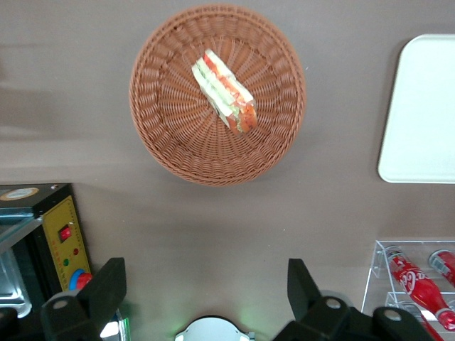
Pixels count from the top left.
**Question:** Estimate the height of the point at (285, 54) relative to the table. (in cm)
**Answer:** 5.1

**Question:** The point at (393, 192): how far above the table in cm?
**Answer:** 0.0

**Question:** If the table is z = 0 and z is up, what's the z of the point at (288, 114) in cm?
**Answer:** 3.8

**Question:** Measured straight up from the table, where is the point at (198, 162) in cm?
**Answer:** 2.2

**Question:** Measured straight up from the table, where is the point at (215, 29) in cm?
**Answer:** 2.5

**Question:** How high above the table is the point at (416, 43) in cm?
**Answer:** 0.0

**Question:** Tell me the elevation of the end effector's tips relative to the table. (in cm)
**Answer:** 39.0

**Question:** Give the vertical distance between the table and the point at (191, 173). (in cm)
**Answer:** 5.0

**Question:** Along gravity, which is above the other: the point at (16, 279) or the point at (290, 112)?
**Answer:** point at (16, 279)

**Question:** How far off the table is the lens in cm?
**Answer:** 52.7

